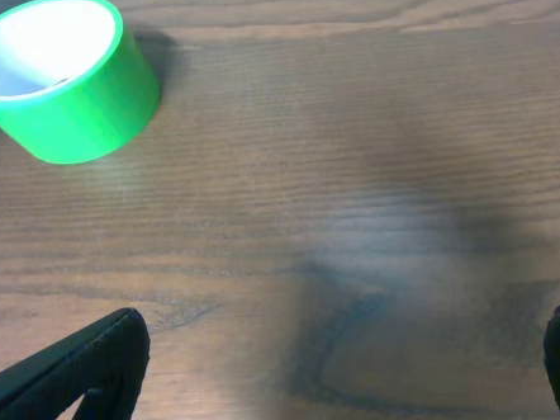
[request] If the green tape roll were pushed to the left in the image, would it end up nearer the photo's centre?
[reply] No.
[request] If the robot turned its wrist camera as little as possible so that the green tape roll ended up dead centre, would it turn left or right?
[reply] Left.
